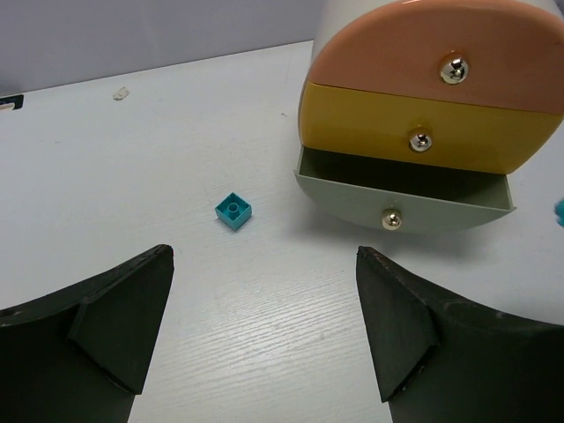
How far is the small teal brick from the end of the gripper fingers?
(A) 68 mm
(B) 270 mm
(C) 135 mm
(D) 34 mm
(B) 270 mm
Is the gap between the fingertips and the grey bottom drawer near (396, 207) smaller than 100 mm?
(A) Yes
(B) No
(B) No
